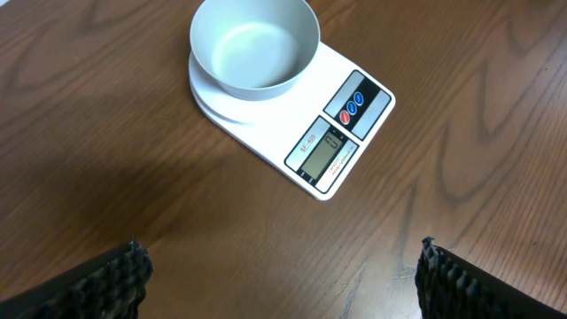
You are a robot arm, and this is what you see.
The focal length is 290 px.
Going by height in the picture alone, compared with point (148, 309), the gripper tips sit higher.
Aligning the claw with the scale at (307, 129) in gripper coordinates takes 24 mm right and 35 mm down.
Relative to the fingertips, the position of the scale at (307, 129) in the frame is higher.
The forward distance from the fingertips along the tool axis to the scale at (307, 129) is 220 mm.
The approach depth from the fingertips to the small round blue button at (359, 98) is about 251 mm.
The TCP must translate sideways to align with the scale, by 24 mm right.
